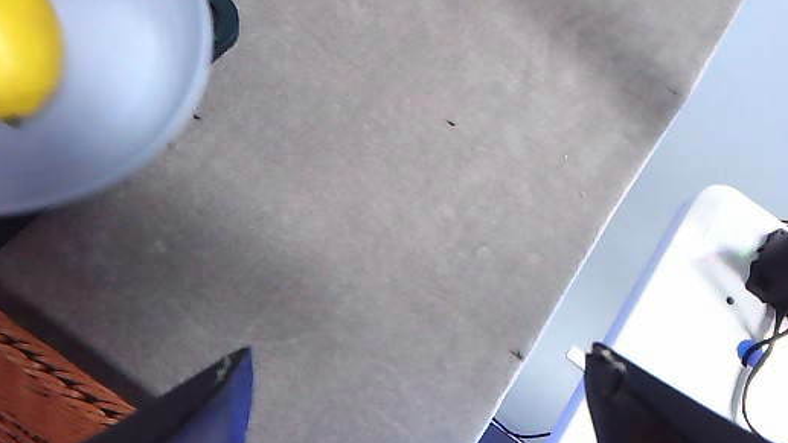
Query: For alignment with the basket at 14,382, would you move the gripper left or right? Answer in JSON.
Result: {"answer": "left"}
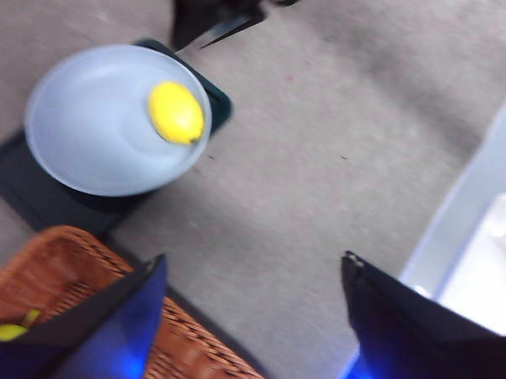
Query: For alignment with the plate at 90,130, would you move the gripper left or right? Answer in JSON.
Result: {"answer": "left"}
